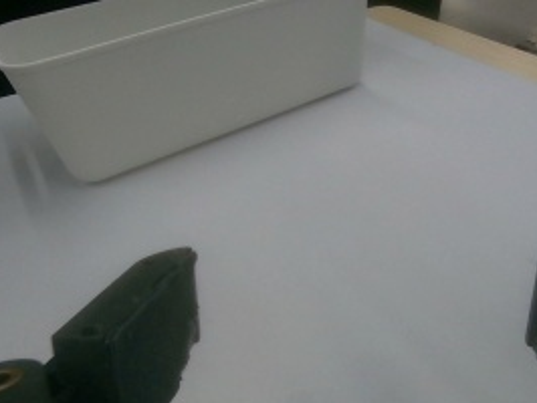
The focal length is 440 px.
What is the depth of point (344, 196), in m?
0.299
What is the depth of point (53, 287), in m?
0.256
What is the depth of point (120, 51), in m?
0.277
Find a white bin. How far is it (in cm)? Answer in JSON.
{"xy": [142, 75], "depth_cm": 29.3}
